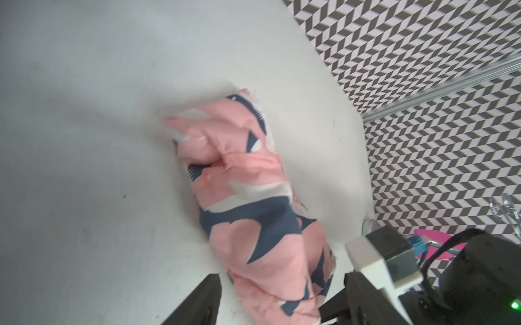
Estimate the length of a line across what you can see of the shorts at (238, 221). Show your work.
Real size ≈ 7.9 cm
Opposite edges: (208, 238), (295, 193)
Size in the image = √((295 − 208)² + (238 − 193)²) = 98 px
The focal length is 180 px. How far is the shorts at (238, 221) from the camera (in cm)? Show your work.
Distance = focal length × real size / size in the image = 180 × 7.9 / 98 = 14.5 cm
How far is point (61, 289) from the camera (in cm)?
10.1
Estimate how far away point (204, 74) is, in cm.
20.0
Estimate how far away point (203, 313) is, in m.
0.07
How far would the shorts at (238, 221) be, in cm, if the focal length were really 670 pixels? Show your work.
Distance = focal length × real size / size in the image = 670 × 7.9 / 98 = 54.0 cm
